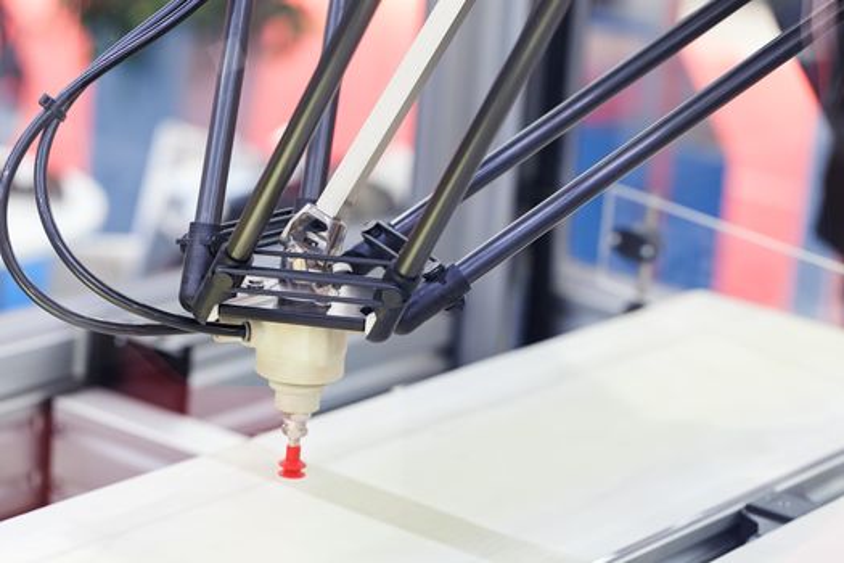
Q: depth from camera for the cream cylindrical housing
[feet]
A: 6.2 ft
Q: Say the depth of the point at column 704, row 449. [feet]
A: 8.0 ft
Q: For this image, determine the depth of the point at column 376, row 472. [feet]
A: 7.6 ft
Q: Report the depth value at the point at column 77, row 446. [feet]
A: 9.2 ft
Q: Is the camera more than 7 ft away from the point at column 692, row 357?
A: yes
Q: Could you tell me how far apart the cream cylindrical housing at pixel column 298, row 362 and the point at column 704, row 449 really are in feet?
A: 2.3 ft
